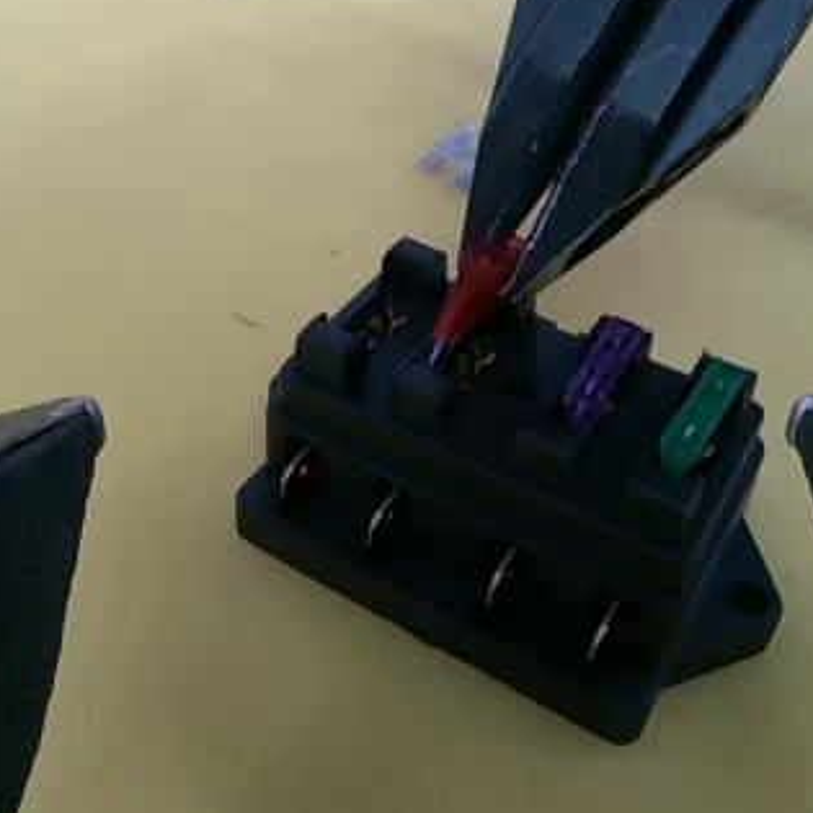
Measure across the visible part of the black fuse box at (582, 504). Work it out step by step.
Physical size ≈ 7.6 cm
Edges: (295, 348), (780, 612)
Size in the image = √((780 - 295)² + (612 - 348)²) = 552 px
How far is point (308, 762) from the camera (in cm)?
12.7
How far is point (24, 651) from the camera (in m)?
0.08
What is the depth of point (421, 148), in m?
0.24
